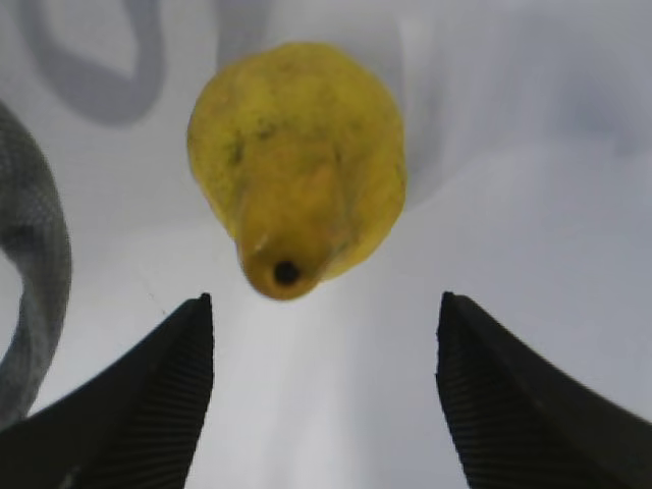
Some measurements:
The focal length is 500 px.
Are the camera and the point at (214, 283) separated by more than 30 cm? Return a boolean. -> False
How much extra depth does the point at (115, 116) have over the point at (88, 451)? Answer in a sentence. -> In this image, the point at (115, 116) is behind the point at (88, 451) by roughly 15.6 cm.
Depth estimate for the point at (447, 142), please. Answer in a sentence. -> From the viewpoint of this photo, the point at (447, 142) is 22.6 cm away.
